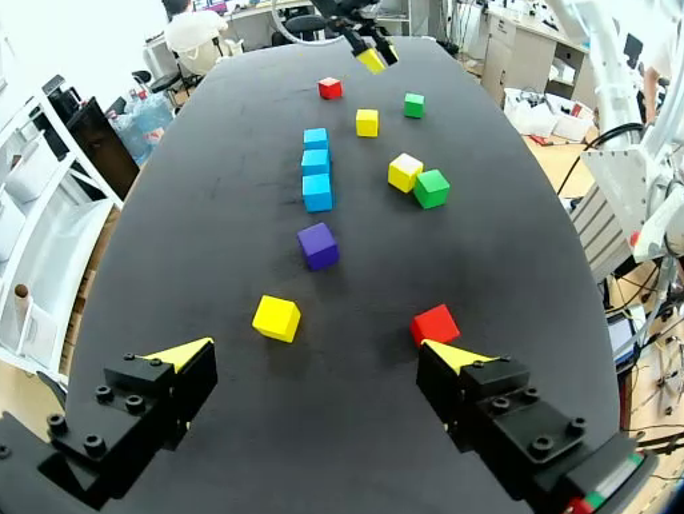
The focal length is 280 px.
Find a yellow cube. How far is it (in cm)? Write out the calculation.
Position in the image: (278, 315)
Edges: (270, 337), (283, 299)
Apparent size = √((283 − 270)² + (337 − 299)²) = 40 px
Real size ≈ 3.5 cm
Distance = focal length × real size ÷ apparent size = 280 × 3.5 ÷ 40 = 24.5 cm
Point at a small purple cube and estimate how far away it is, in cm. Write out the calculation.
Position in the image: (319, 244)
Edges: (312, 227), (326, 266)
Apparent size = √((326 − 312)² + (266 − 227)²) = 41 px
Real size ≈ 4.1 cm
Distance = focal length × real size ÷ apparent size = 280 × 4.1 ÷ 41 = 28.0 cm
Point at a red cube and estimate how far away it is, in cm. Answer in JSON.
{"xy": [434, 325], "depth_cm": 20.8}
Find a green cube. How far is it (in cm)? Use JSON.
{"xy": [431, 188], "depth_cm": 28.5}
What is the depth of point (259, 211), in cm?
33.9
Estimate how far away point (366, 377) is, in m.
0.218
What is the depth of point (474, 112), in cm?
41.0
